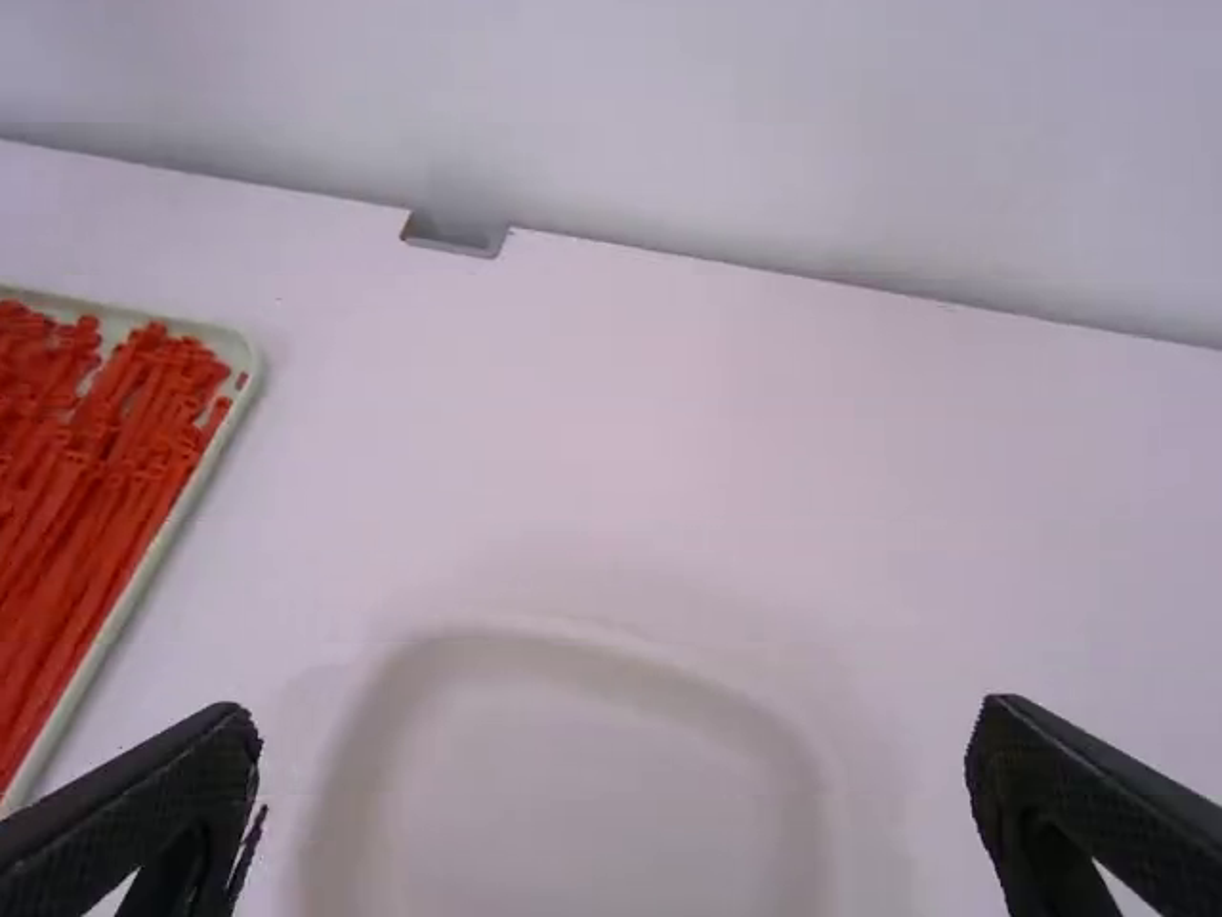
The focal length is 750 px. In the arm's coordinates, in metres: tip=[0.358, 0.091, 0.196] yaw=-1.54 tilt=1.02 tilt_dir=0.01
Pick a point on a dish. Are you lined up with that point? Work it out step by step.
Dish: at (573, 765)
Going straight down, the gripper lands at: (599, 875)
Gap right in the picture ≈ -0.011 m
Gap up in the picture ≈ 0.040 m
Picture right, in the arm's axes = (cos(yaw), sin(yaw)) = (cos(-1.54), sin(-1.54)) = (0.031, -1.000)
Picture up, in the arm's axes = (-sin(yaw), cos(yaw)) = (1.000, 0.031)
Move = gap right · picture right + gap up · picture up = -0.011 · (0.031, -1.000) + 0.040 · (1.000, 0.031) = (0.040, 0.012) m
Target = tip + move = (0.358, 0.091) + (0.040, 0.012) = (0.398, 0.103) m
Distance to move = √(0.040² + 0.012²) = 0.042 m
Lined up (within 0.02 m)? 0.042 ≥ 0.02, so no
